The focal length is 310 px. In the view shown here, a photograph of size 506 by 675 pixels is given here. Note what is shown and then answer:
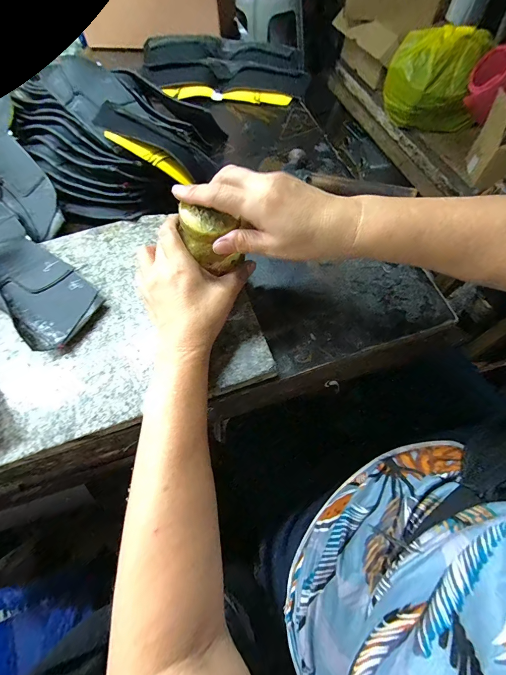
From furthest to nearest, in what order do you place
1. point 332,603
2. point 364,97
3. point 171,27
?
point 364,97 → point 171,27 → point 332,603

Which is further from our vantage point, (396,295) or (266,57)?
(266,57)

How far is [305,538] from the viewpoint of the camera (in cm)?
36.8

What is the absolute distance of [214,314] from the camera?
28.5cm

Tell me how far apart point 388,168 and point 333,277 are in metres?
0.917

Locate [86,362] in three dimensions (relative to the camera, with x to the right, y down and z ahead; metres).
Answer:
(-0.172, 0.026, 0.317)

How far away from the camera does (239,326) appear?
326mm

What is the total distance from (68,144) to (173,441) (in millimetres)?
437

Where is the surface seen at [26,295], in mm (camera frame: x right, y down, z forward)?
(-258, -47, 349)

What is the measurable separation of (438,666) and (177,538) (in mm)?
162

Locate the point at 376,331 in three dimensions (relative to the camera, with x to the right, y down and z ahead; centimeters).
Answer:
(13.5, -0.7, 33.5)

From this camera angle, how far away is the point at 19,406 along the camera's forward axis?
0.300m

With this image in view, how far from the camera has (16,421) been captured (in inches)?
11.51

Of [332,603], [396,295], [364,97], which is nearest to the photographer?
[332,603]

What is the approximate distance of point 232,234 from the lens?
0.267m

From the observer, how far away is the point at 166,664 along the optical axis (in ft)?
0.567

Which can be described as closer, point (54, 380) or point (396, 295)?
point (54, 380)

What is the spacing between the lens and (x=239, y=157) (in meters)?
0.499

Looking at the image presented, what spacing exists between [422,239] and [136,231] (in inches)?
13.12

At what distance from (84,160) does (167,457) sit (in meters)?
0.411

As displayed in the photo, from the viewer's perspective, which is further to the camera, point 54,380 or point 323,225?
point 54,380

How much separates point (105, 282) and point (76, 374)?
115 millimetres

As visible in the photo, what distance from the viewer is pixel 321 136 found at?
49.9 cm
